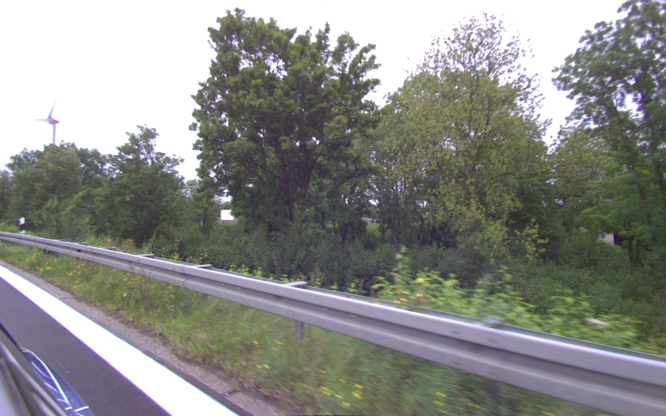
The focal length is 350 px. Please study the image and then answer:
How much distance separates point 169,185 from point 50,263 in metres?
23.0

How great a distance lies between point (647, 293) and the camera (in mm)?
20476

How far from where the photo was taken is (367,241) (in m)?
49.9

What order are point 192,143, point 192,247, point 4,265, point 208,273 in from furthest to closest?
point 192,247 → point 208,273 → point 192,143 → point 4,265

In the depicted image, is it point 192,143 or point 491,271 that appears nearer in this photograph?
point 491,271

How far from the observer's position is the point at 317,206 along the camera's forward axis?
41.3ft

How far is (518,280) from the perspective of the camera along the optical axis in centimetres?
1934

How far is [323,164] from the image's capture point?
45.2 feet

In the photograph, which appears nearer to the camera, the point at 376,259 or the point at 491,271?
the point at 491,271

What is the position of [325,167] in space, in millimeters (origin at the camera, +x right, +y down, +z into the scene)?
(-73, -1313, 11917)

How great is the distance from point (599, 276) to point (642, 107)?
1364 centimetres

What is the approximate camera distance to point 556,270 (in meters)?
27.2

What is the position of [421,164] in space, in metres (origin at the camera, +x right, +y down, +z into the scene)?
(5.39, -2.35, 19.87)

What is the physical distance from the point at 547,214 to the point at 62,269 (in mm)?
36988

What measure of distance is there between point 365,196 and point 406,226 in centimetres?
2032

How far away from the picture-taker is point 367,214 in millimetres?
66943

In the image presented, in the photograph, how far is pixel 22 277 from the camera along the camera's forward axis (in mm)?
8251

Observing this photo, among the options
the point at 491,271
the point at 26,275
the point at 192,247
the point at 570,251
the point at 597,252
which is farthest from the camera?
the point at 192,247

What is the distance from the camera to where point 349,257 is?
1480 inches

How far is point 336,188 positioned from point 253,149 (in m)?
3.76

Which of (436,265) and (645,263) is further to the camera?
(645,263)

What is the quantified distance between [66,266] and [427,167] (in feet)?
56.4

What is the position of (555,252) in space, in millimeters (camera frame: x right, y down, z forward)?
(21063, 4161, 32042)
